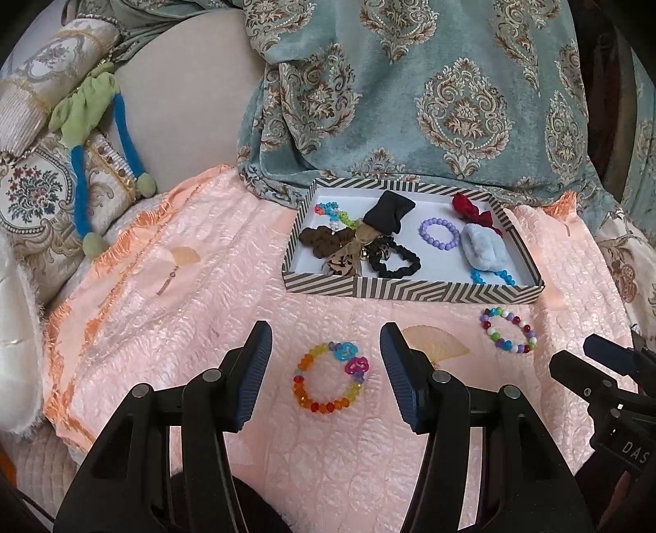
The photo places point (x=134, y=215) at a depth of 52 centimeters.
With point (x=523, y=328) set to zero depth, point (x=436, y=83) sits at 14 centimeters.
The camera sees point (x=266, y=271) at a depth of 32 centimeters.
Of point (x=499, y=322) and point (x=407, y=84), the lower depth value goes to point (x=499, y=322).
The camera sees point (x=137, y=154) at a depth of 56 centimeters.
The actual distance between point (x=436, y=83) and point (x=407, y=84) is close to 6 centimeters.
